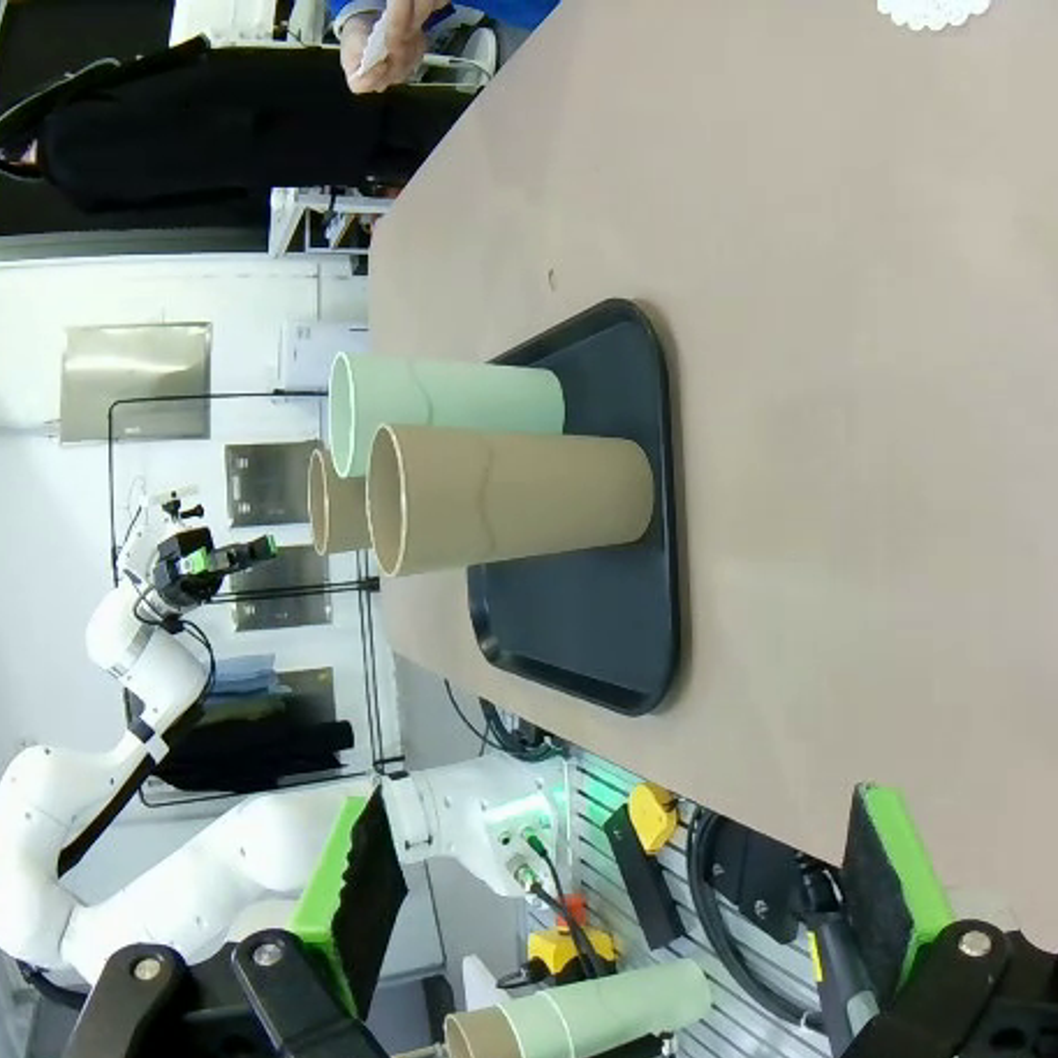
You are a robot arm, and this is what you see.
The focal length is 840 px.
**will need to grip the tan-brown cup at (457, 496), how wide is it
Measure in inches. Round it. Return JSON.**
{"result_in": 3}

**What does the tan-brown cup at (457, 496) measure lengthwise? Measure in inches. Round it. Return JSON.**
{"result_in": 7}

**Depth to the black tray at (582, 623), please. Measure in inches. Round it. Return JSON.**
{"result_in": 24}

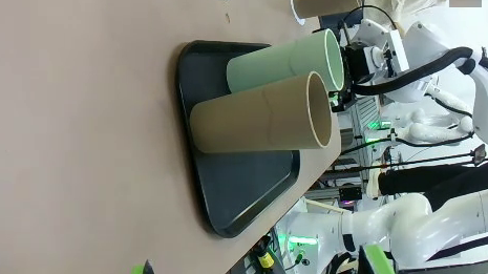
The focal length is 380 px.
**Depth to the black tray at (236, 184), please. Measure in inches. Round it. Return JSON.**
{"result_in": 21}

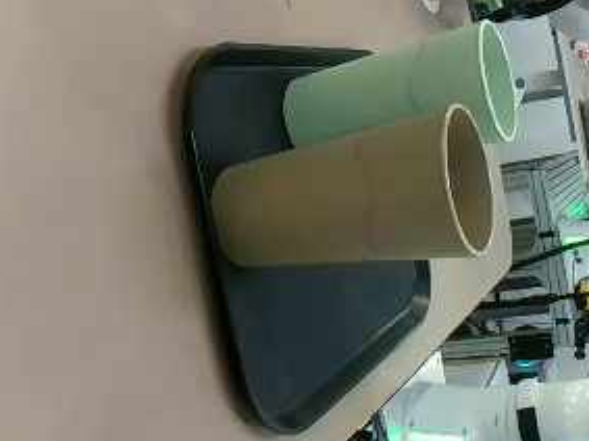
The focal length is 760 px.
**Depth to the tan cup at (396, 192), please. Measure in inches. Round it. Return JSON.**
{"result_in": 16}

